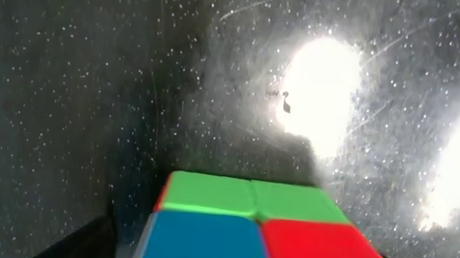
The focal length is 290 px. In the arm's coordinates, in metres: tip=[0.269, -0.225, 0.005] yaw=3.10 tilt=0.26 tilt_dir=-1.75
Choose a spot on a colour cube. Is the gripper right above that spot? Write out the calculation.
Colour cube: at (250, 237)
Where the gripper would land: (221, 223)
Gap right in the picture: about 0.005 m
Gap up in the picture: about 0.016 m, after correcting for the viewing angle (in raw pixels, the point is below the landing spot)
Picture right, in the arm's axes = (cos(yaw), sin(yaw)) = (cos(3.10), sin(3.10)) = (-0.999, 0.042)
Picture up, in the arm's axes = (-sin(yaw), cos(yaw)) = (-0.042, -0.999)
Move = gap right * picture right + gap up * picture up = 0.005 * (-0.999, 0.042) + 0.016 * (-0.042, -0.999) = (-0.006, -0.016) m
Target = tip + move = (0.269, -0.225) + (-0.006, -0.016) = (0.263, -0.241) m
Distance to move = sqrt((-0.006)^2 + (-0.016)^2) = 0.017 m
Lined up (within 0.02 m)? 0.017 < 0.02, so yes
